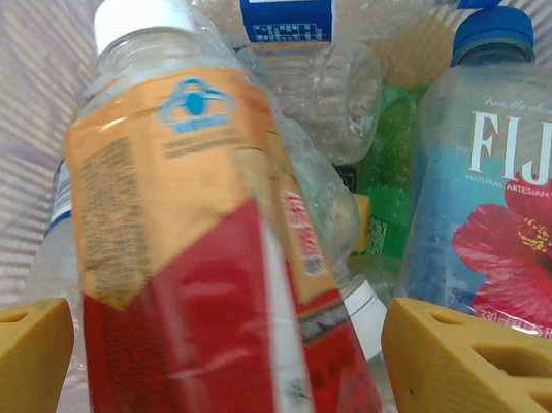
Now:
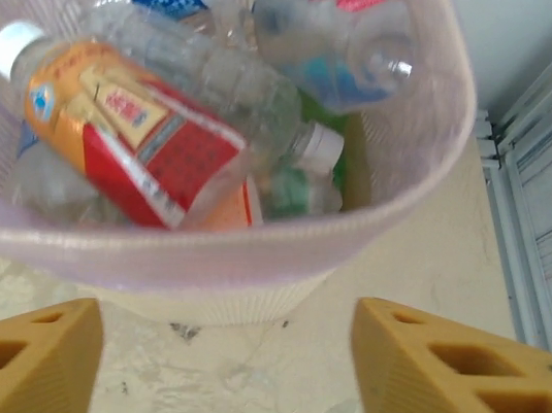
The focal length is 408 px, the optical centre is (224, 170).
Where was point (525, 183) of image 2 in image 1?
out of view
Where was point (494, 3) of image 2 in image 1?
out of view
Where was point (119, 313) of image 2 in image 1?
hidden
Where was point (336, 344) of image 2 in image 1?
hidden
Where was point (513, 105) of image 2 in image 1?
out of view
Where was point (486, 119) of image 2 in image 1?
out of view
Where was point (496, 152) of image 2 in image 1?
out of view
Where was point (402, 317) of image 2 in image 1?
on the gripper
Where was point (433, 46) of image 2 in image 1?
out of view
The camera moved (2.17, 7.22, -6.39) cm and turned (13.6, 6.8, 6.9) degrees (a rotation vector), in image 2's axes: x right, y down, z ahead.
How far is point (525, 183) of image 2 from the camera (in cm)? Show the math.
In image 1: out of view, so can't triangulate
Estimated depth ≈ 49.9 cm
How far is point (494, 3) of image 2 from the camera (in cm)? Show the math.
In image 1: out of view, so can't triangulate
Estimated depth ≈ 44.5 cm
